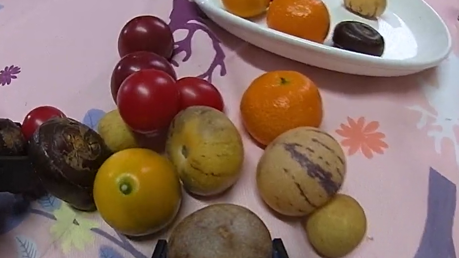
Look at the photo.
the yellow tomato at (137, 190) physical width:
3.8 centimeters
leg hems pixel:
no leg hems in view
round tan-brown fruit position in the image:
(219, 256)
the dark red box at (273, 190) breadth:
no dark red box in this image
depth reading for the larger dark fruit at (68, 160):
12.4 centimeters
